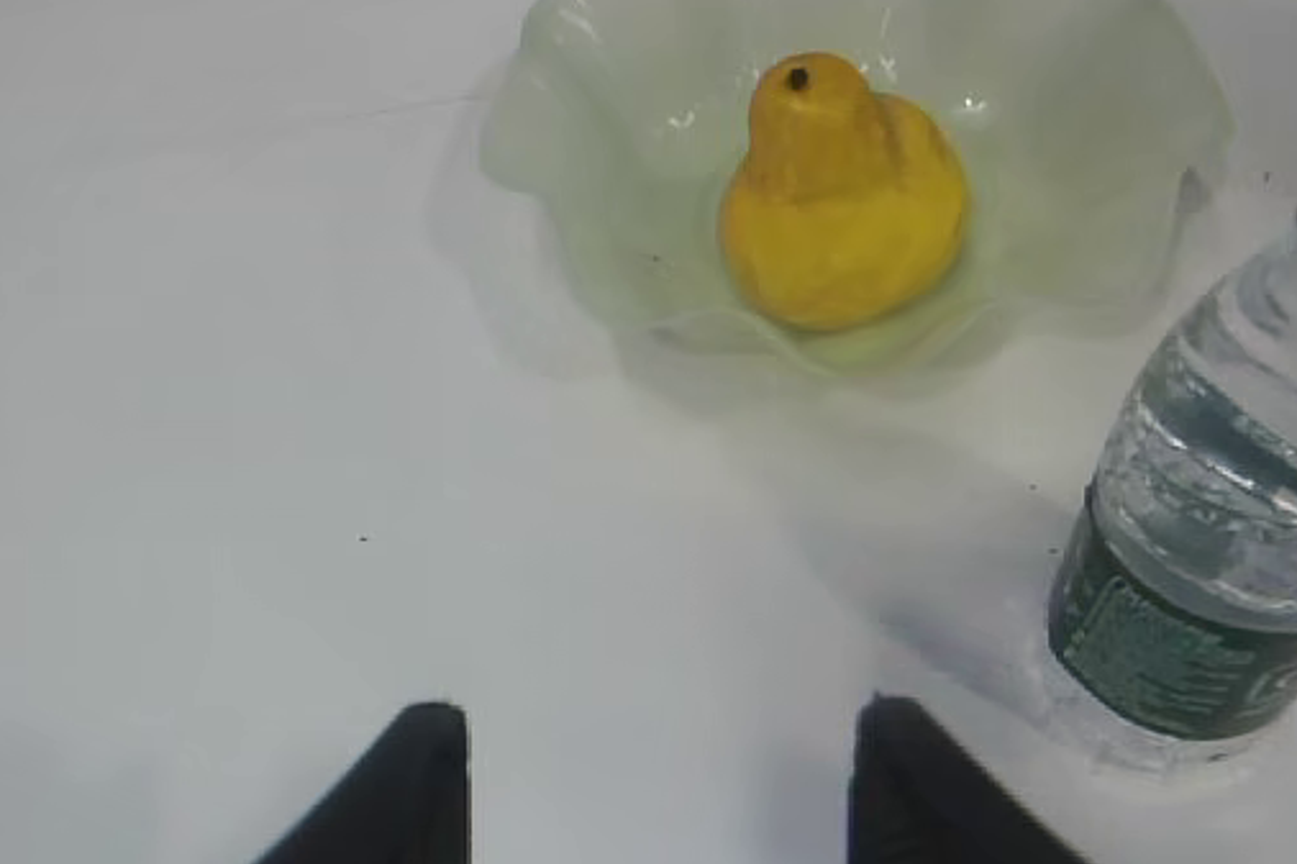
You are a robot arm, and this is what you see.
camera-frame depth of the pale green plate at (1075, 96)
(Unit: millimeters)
415 mm
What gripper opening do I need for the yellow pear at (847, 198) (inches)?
2.6 in
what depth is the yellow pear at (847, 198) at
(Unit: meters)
0.353 m
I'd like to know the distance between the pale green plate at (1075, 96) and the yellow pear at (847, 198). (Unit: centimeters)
11.4 cm
